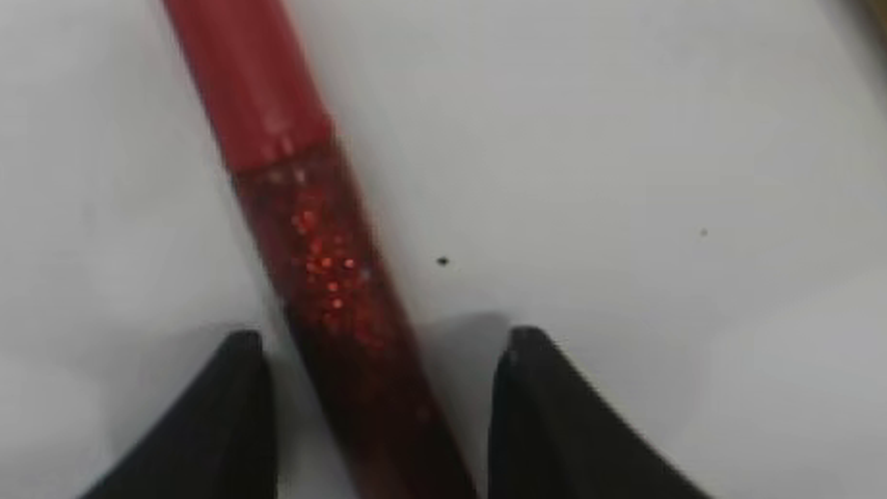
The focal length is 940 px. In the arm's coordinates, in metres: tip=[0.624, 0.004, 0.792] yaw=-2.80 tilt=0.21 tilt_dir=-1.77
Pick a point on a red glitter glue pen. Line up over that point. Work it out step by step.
Red glitter glue pen: at (297, 216)
Going straight down, the gripper lands at: (378, 358)
Error right in the image ~ -0.009 m
Error up in the image ~ 0.021 m
Image right, in the arm's axes = (cos(yaw), sin(yaw)) = (cos(-2.80), sin(-2.80)) = (-0.942, -0.335)
Image up, in the arm's axes = (-sin(yaw), cos(yaw)) = (0.335, -0.942)
Move = error right * image right + error up * image up = -0.009 * (-0.942, -0.335) + 0.021 * (0.335, -0.942) = (0.016, -0.017) m
Goal = tip + move = (0.624, 0.004) + (0.016, -0.017) = (0.640, -0.013) m
Length of the move = sqrt(0.016**2 + (-0.017)**2) = 0.023 m
Lined up already (within 0.02 m)? 0.023 >= 0.02, so no
